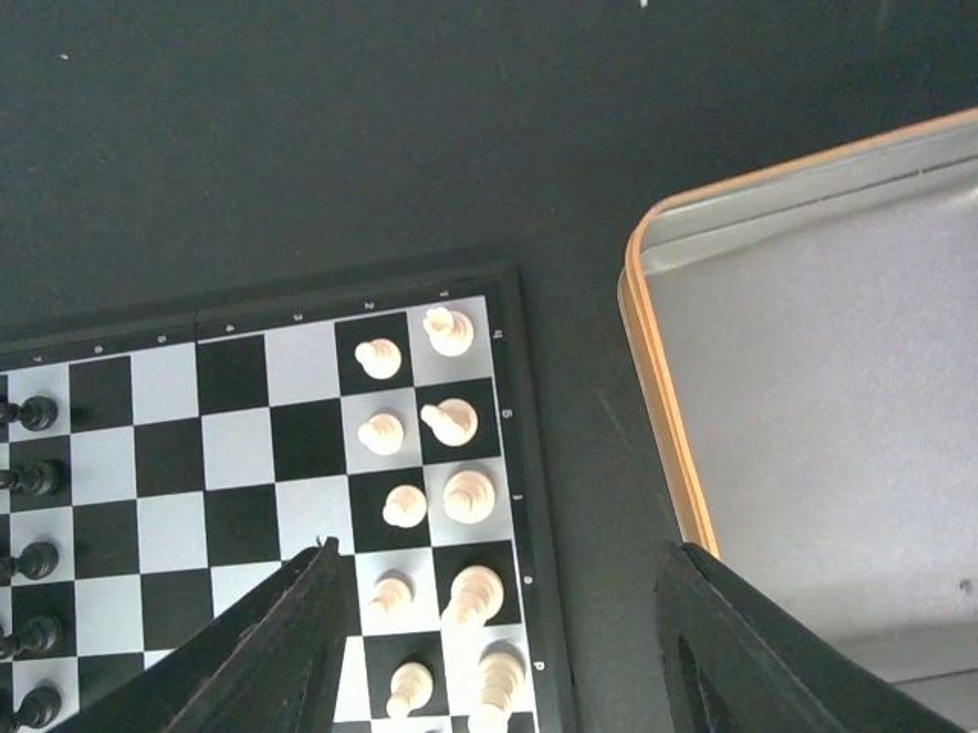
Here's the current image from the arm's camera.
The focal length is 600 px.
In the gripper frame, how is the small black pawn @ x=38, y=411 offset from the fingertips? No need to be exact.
20 centimeters to the left / 6 centimeters down / 15 centimeters forward
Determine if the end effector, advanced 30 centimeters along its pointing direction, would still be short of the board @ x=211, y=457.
nope
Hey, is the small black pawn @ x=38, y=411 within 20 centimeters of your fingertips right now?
nope
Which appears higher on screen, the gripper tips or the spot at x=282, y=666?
the gripper tips
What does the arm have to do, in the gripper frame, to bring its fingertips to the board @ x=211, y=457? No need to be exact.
12 centimeters to the left / 7 centimeters down / 14 centimeters forward
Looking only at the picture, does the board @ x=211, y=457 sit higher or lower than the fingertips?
higher
